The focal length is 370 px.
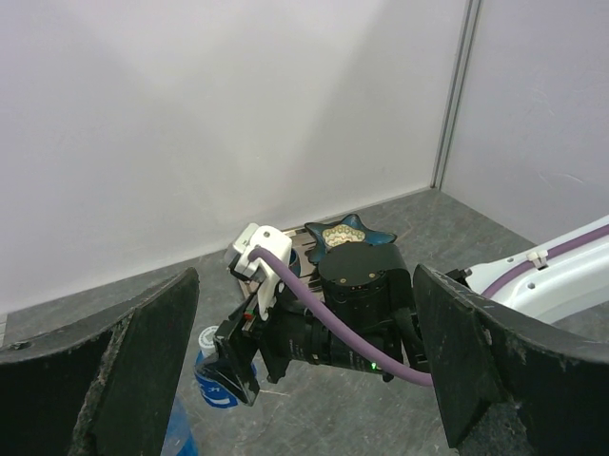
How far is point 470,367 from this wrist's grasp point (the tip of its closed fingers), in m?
0.070

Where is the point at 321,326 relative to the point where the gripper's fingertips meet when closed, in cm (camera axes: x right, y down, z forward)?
(1.2, 6.7, 18.1)

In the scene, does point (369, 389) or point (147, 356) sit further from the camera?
point (369, 389)

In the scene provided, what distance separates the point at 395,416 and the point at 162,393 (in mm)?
511

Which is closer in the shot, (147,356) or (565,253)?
(147,356)

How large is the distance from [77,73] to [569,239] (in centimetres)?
71.9

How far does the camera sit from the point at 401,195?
3.610ft

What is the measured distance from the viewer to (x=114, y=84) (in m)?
0.638

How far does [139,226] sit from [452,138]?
34.47 inches

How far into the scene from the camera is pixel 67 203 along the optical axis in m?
0.691

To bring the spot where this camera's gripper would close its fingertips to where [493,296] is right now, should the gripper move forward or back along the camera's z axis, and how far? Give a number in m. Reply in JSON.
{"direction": "forward", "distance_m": 0.157}

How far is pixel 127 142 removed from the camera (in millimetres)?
693

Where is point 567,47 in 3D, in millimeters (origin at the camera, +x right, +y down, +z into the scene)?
(538, -381, 771)

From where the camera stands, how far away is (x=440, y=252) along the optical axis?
2.854ft

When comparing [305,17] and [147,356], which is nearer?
[147,356]

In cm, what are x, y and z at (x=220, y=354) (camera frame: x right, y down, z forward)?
(-8.0, 11.2, 33.2)

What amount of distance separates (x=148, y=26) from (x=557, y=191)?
919 mm

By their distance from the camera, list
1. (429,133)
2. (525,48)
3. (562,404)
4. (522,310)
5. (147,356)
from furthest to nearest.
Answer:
1. (429,133)
2. (525,48)
3. (522,310)
4. (147,356)
5. (562,404)

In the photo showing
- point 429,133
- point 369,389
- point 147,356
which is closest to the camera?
point 147,356

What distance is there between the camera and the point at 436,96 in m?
1.014

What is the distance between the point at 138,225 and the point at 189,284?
71.4 cm

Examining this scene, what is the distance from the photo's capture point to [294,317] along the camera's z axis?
34.3 centimetres

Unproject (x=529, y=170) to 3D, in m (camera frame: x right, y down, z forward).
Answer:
(0.540, -0.146, 0.909)

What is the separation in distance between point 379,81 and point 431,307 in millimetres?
874

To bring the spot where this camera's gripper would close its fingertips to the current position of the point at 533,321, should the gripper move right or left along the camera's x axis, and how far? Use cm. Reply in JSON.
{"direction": "right", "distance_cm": 5.8}

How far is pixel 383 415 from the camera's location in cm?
54.2

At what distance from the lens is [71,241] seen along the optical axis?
2.387ft
